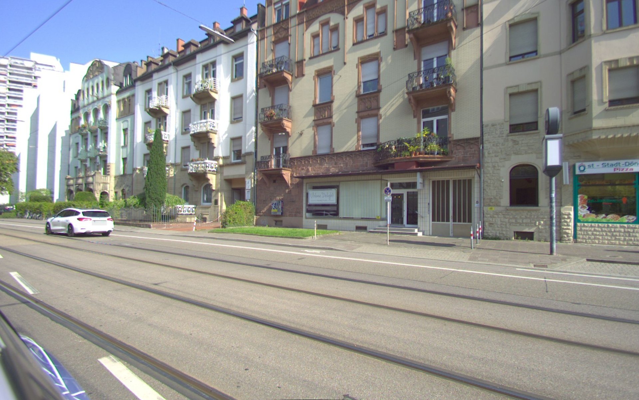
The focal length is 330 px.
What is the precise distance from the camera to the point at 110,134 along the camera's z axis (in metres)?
40.9

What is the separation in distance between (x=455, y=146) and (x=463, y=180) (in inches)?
70.5

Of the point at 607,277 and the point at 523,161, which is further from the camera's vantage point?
the point at 523,161

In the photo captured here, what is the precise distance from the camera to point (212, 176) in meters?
28.8

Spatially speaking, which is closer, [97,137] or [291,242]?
[291,242]

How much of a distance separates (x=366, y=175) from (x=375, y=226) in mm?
3087

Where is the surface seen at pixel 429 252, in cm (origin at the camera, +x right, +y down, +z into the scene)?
(450, 202, 1301)

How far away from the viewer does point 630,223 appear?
44.5 feet

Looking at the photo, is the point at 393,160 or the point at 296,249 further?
the point at 393,160

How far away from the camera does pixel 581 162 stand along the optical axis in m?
14.5

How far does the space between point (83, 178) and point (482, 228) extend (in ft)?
148

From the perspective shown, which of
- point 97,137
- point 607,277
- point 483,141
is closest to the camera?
point 607,277

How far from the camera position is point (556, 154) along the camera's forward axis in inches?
450

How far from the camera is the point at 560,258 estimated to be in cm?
1122

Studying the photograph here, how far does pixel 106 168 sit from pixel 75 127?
1435 centimetres

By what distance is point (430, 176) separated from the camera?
1843 cm

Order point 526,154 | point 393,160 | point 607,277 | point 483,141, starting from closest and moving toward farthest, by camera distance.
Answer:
point 607,277 < point 526,154 < point 483,141 < point 393,160

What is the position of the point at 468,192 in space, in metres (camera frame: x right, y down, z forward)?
(8.12, -0.32, 17.54)

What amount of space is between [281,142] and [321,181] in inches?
197

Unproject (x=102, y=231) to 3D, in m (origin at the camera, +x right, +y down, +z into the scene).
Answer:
(-10.24, 1.54, 16.01)

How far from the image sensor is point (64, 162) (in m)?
54.5

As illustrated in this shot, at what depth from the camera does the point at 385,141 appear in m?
20.1

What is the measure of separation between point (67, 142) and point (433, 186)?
198 ft
